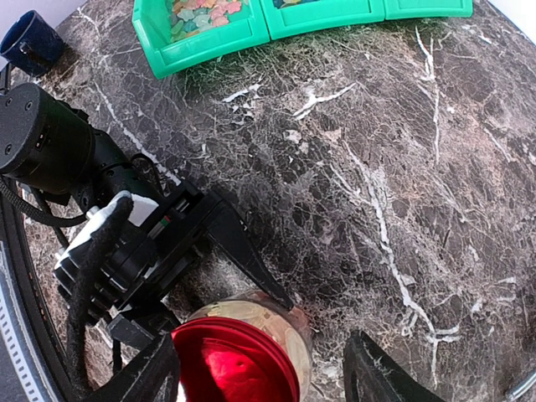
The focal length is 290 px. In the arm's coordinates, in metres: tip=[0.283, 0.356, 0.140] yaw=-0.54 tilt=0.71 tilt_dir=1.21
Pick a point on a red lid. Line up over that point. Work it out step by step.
Red lid: at (231, 362)
Spot straight below the gripper: (261, 347)
Offset right in the image ≈ -0.010 m
Offset up in the image ≈ -0.006 m
Image right, in the arm's axes = (cos(yaw), sin(yaw)) = (cos(-0.54), sin(-0.54)) = (0.858, -0.514)
Image up, in the arm's axes = (-sin(yaw), cos(yaw)) = (0.514, 0.858)
Move = offset right × image right + offset up × image up = -0.010 × (0.858, -0.514) + (-0.006) × (0.514, 0.858) = (-0.012, 0.000) m
Goal = tip + move = (0.283, 0.356) + (-0.012, 0.000) = (0.271, 0.356) m
Distance to move = √((-0.012)² + 0.000²) = 0.012 m
Already lined up (within 0.02 m)? 0.012 < 0.02, so yes
